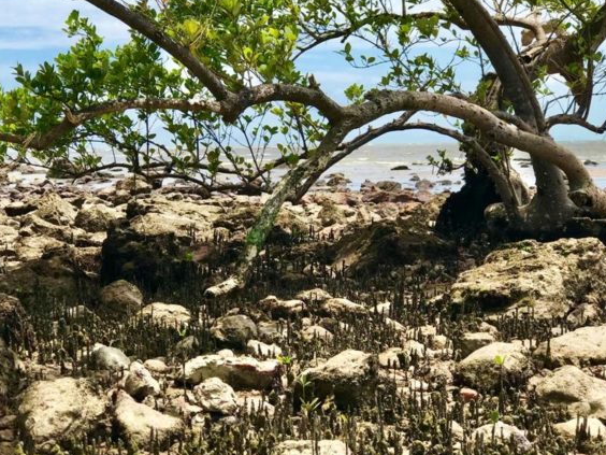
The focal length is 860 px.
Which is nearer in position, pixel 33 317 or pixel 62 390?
pixel 62 390

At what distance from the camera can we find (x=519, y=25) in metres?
13.2

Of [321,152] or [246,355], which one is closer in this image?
[246,355]

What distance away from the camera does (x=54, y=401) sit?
5.01 m

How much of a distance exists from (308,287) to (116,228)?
2.43 m

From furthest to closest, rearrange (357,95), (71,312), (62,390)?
1. (357,95)
2. (71,312)
3. (62,390)

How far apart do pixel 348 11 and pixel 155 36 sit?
13.8 feet

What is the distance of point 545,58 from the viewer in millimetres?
12516

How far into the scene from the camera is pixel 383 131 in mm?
9915

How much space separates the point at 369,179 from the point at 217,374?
88.0 feet

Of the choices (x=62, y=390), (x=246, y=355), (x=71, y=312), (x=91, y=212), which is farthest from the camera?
(x=91, y=212)

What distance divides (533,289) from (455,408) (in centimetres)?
289

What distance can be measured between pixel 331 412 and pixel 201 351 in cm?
159

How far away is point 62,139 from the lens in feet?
31.0

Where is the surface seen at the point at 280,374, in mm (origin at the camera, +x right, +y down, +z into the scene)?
(-153, 1016, 5936)

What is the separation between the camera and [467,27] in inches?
442

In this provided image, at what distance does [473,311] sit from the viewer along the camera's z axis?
780 cm

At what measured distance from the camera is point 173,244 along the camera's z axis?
9837 mm

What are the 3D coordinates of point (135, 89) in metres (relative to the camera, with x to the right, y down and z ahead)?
(-1.86, -1.53, 9.44)

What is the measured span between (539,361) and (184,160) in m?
5.37

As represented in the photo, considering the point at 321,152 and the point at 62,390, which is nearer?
the point at 62,390

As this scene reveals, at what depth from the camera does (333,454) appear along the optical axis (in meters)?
4.57

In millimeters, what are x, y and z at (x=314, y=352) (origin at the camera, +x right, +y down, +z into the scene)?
(84, 941, 6501)
